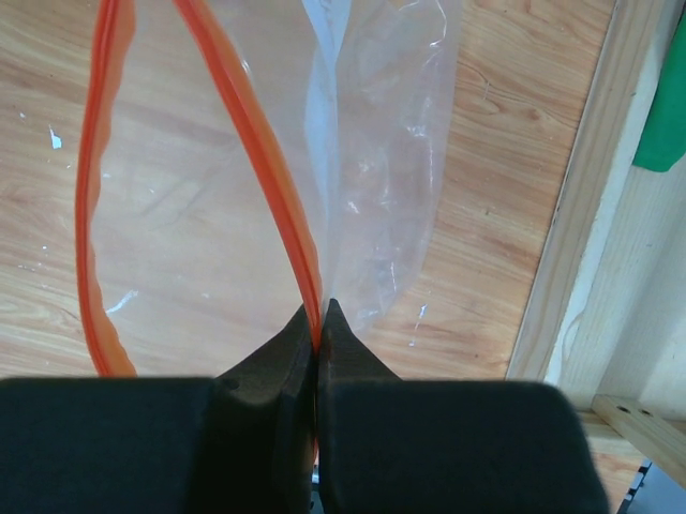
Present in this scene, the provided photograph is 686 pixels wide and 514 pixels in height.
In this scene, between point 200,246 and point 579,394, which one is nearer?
point 200,246

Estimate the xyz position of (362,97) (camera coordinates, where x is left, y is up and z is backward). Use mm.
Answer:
(-18, 121, -321)

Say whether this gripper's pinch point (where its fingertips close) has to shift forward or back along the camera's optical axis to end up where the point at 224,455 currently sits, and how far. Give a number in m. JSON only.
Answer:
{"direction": "back", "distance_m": 0.111}

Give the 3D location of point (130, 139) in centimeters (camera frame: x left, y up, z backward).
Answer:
(16.4, 9.0, -32.4)

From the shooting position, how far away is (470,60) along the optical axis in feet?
1.097

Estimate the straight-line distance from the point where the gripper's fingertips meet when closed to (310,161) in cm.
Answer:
20.6

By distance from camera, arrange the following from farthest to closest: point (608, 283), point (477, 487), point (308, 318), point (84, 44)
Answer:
point (608, 283)
point (84, 44)
point (308, 318)
point (477, 487)

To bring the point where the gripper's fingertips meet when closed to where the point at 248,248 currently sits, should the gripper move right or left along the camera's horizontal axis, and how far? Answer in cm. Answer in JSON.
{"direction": "left", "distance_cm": 7.1}

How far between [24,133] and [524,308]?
1.460 ft

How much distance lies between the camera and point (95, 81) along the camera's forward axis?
0.313 m

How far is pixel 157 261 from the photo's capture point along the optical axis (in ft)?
1.138

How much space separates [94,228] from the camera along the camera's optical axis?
0.336 m

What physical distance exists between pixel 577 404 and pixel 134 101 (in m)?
0.484

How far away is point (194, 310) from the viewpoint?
359mm

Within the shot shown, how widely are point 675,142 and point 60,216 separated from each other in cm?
48.9

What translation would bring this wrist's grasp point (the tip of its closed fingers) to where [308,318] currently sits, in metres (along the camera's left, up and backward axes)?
(0.003, 0.001, 0.028)

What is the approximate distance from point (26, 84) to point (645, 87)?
45.6 cm

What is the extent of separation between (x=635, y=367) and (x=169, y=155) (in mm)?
473

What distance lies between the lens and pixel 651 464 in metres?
0.449

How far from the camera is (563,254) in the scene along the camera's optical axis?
347mm

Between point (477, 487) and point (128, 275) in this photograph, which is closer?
point (477, 487)

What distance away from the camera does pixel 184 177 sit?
334 mm

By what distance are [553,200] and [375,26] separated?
212 millimetres

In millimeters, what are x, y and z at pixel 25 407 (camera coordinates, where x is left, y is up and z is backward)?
(24, -12, -32)

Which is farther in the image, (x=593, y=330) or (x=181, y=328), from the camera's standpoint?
(x=593, y=330)

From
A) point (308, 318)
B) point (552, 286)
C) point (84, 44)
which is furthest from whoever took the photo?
point (552, 286)

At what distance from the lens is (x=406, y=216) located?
0.354 m
